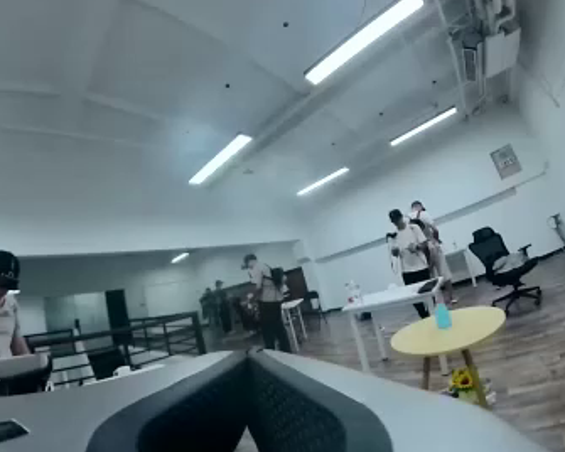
The bottle located at x=441, y=312 has a depth from the camera of 1.34 metres.
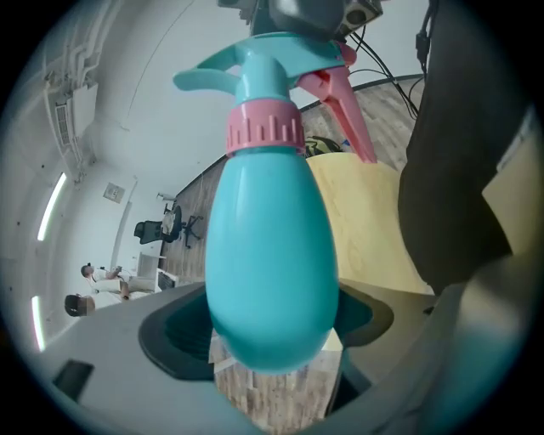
The point at x=176, y=211 has a depth from the camera of 2.15 metres.
